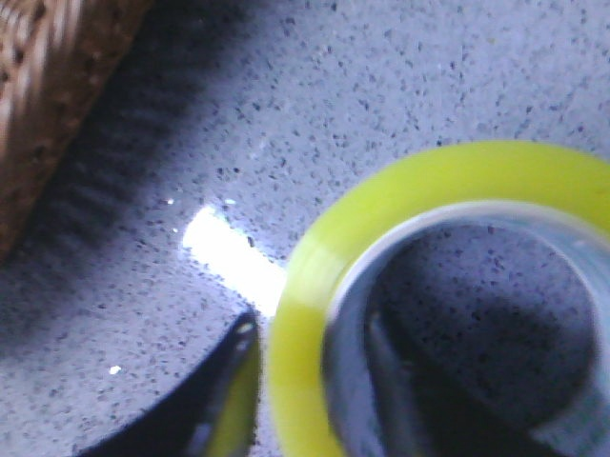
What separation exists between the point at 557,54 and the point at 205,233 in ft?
0.466

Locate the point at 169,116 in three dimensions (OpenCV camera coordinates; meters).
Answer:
(-0.058, -0.043, 0.195)

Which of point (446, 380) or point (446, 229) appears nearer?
point (446, 380)

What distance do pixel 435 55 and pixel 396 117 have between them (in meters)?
0.026

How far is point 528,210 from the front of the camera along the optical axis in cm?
12.1

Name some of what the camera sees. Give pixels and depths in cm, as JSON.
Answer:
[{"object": "tape", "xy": [457, 168], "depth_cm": 12.5}]

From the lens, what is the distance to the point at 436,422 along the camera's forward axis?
0.070 meters

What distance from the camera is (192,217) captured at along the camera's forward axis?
189mm

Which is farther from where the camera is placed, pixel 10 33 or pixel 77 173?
pixel 77 173

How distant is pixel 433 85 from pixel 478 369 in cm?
10.0

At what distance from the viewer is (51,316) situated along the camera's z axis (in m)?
0.203

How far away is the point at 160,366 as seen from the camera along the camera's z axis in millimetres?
188

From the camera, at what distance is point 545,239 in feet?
0.471

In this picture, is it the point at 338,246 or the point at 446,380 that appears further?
the point at 338,246

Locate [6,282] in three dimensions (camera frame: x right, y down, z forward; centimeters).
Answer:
(-13.9, 2.9, 21.7)

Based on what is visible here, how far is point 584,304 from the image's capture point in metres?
0.150

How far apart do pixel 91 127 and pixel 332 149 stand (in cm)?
10.8

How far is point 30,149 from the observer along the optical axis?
17.3 centimetres
